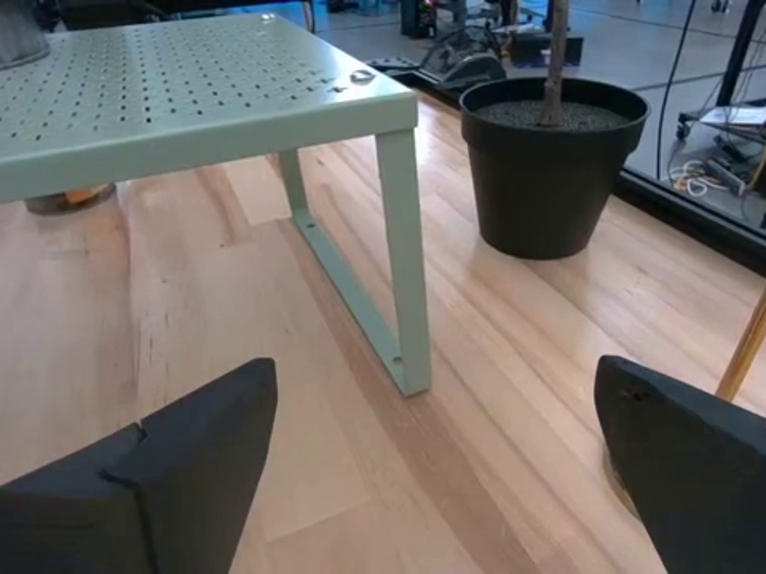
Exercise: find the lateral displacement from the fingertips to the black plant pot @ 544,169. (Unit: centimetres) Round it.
8 cm to the right
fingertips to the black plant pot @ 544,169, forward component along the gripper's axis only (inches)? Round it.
9 in
